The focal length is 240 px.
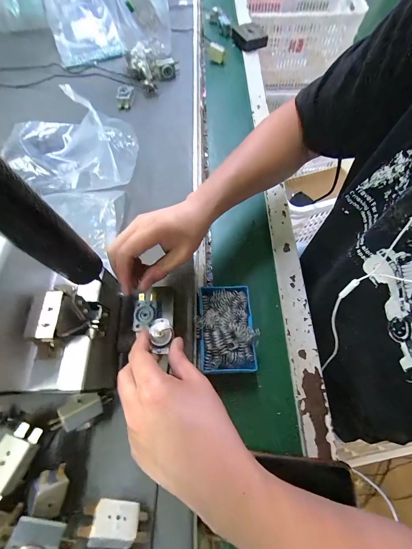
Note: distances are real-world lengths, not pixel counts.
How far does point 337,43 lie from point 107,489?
176.8 cm

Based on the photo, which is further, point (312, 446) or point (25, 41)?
point (25, 41)

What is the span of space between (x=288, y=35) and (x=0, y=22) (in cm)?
123.6

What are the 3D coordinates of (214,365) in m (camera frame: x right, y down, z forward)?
(0.011, 0.113, 0.302)

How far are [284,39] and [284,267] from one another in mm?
1438

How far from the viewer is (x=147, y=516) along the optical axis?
0.242 m

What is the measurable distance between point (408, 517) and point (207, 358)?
992 millimetres

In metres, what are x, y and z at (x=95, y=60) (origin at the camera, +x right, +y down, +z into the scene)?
(-0.243, -0.470, 0.536)

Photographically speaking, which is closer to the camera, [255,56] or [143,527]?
[143,527]

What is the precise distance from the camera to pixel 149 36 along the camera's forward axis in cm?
53.0

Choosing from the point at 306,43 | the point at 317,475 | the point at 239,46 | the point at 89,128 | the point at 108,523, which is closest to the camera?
the point at 108,523

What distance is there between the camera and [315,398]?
311 millimetres

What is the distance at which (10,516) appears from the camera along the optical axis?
219 millimetres

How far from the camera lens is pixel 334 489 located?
0.851ft

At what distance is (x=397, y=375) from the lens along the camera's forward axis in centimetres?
25.7

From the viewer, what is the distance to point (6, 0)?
1.754ft

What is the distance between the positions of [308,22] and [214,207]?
4.964 ft

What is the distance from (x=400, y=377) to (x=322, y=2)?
2060 mm

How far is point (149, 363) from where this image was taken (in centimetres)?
20.3

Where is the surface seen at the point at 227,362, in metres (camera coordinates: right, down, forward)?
(0.027, 0.111, 0.308)

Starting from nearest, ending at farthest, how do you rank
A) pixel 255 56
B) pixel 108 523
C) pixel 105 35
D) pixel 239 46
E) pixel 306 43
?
1. pixel 108 523
2. pixel 105 35
3. pixel 255 56
4. pixel 239 46
5. pixel 306 43

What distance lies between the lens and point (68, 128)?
0.432 metres

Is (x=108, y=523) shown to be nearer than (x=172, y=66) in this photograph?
Yes
